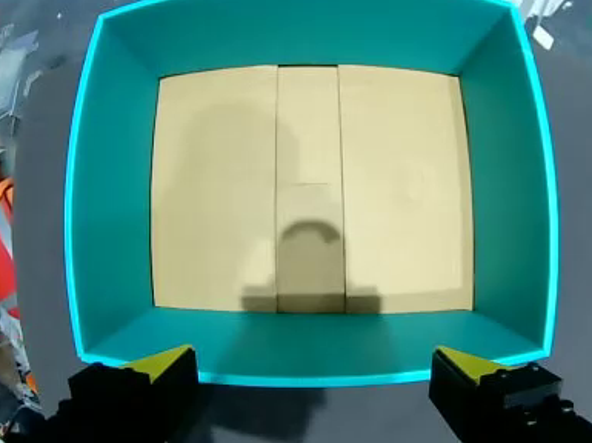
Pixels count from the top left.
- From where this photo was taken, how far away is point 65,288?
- Estimated at 0.351 metres.
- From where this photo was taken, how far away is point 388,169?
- Estimated at 0.324 metres.
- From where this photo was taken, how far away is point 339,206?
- Estimated at 0.326 metres.
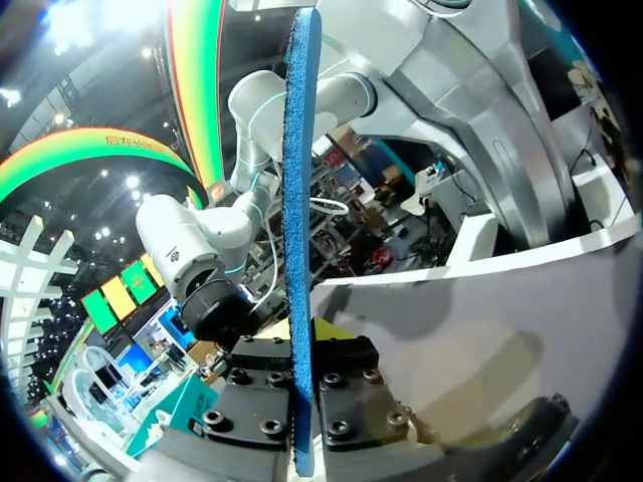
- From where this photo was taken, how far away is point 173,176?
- Estimated at 4.362 metres.
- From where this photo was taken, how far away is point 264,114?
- Estimated at 0.308 metres.
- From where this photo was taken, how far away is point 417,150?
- Estimated at 1.006 metres.
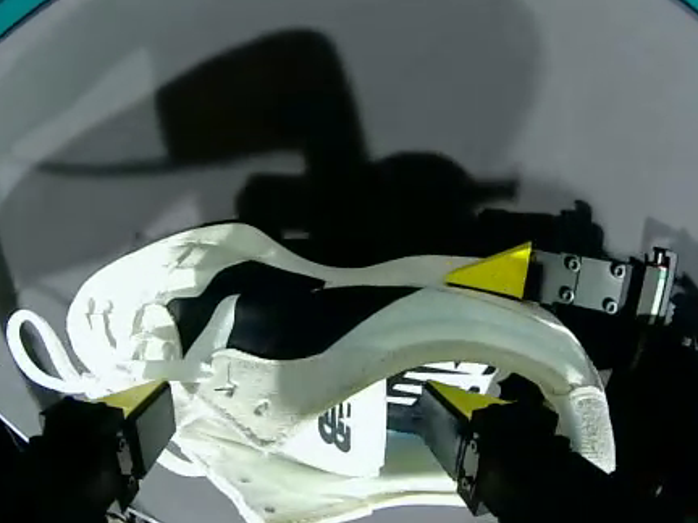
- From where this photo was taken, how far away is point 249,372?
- Estimated at 0.105 metres.
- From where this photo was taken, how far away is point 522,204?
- Estimated at 0.165 metres.
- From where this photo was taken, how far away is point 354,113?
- Estimated at 0.167 metres.
